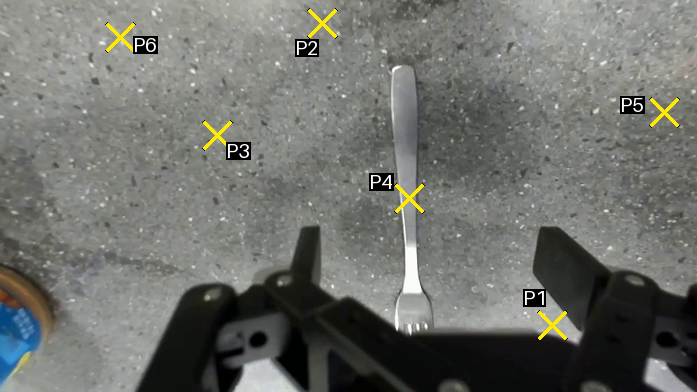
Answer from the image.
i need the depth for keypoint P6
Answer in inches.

Approx. 8 inches.

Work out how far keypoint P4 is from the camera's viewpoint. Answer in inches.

Approx. 9 inches.

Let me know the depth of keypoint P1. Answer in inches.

Approx. 10 inches.

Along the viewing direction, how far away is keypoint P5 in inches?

Approx. 8 inches.

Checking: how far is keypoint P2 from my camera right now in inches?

Approx. 8 inches.

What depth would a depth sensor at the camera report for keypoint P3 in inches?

Approx. 8 inches.

